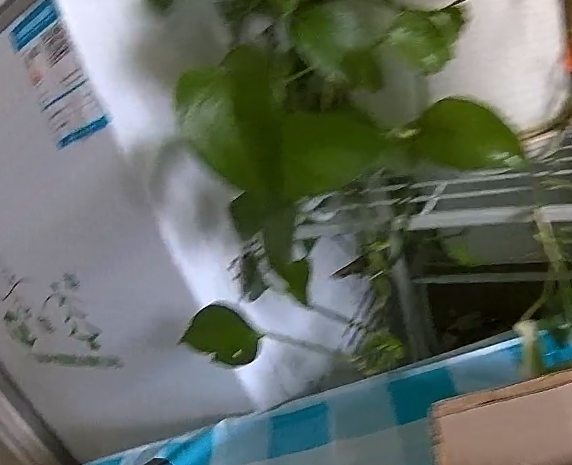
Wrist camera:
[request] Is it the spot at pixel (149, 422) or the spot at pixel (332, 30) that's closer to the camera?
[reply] spot at pixel (332, 30)
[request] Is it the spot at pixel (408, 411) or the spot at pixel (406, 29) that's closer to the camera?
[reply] spot at pixel (406, 29)
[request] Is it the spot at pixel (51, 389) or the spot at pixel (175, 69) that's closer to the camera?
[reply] spot at pixel (175, 69)
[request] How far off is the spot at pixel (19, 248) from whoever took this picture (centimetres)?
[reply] 48.5
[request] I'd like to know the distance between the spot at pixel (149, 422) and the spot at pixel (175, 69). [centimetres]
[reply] 39.0
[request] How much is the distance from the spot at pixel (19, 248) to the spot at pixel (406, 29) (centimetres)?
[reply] 42.3
